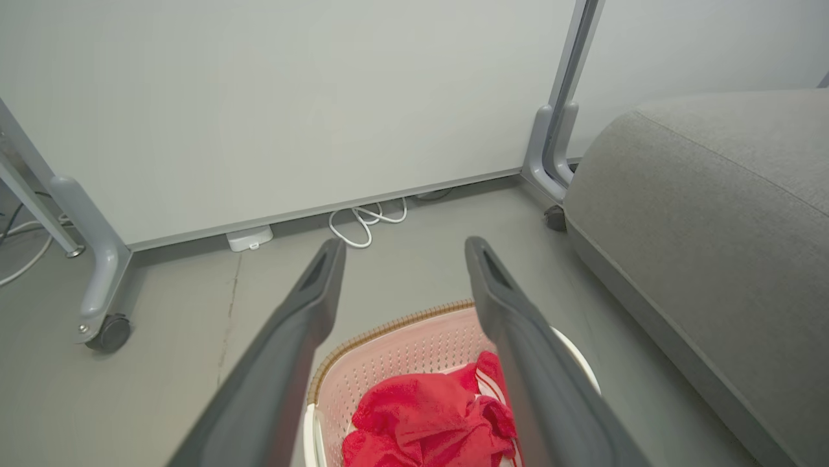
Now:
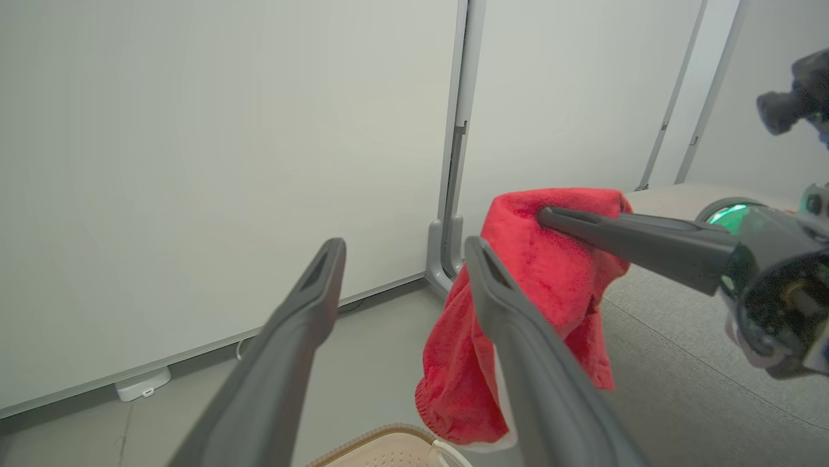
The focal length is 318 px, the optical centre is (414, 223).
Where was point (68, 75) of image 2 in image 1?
out of view
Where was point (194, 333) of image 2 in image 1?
[293, 196]
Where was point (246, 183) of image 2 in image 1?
[345, 34]
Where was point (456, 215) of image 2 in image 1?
[570, 103]
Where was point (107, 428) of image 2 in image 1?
[221, 270]
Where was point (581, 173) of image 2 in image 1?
[741, 68]
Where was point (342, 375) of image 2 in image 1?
[427, 256]
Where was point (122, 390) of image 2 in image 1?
[232, 241]
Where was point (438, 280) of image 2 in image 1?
[536, 177]
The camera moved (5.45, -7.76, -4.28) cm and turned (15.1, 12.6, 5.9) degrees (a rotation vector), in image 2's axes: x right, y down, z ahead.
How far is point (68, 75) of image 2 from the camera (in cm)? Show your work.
In image 1: out of view, so can't triangulate
Depth ≈ 39.5 cm
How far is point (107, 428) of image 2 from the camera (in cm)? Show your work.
In image 1: (221, 270)
Lens distortion: too large to triangulate
Depth ≈ 54.7 cm
